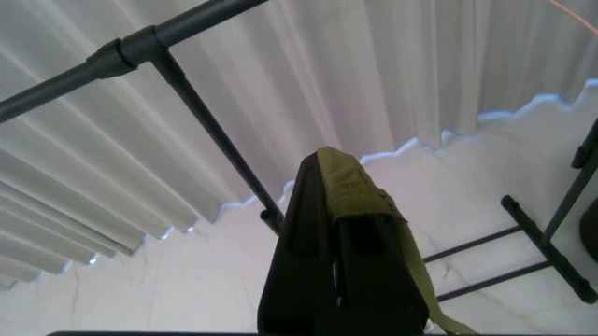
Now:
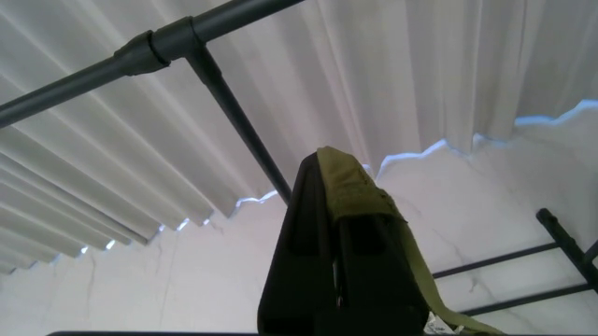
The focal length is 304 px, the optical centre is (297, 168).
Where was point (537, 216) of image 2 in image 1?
[502, 202]
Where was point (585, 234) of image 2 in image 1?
[543, 217]
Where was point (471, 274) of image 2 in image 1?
[444, 261]
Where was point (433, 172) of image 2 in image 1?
[406, 168]
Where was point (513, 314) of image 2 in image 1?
[484, 294]
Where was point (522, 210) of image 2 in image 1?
[488, 198]
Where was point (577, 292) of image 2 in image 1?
[539, 270]
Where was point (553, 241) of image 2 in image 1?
[516, 224]
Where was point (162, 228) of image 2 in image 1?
[146, 237]
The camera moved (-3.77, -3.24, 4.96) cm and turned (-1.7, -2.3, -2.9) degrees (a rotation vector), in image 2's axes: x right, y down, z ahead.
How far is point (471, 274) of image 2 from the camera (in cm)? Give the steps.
Match in image 1: (444, 261)
Lens distortion: small
Corrected for the turn = (444, 261) rotated by (1.7, 2.3, 2.9) degrees = (453, 261)
Disparity in x = 453 − 471 = -18 px
Pixels from centre = 453 − 297 = 156 px
Depth = (focal length × move right − pixels from centre × move ahead) / disparity = (304 × (-3.77) − 156 × 4.96) / (-18) = (-1146.08 − 773.76) / (-18) = -1919.84 / (-18) = 106.7 cm
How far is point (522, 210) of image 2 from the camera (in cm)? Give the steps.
Match in image 1: (488, 198)
Lens distortion: small
Corrected for the turn = (488, 198) rotated by (1.7, 2.3, 2.9) degrees = (503, 200)
Disparity in x = 503 − 522 = -19 px
Pixels from centre = 503 − 297 = 206 px
Depth = (focal length × move right − pixels from centre × move ahead) / disparity = (304 × (-3.77) − 206 × 4.96) / (-19) = (-1146.08 − 1021.76) / (-19) = -2167.84 / (-19) = 114.1 cm
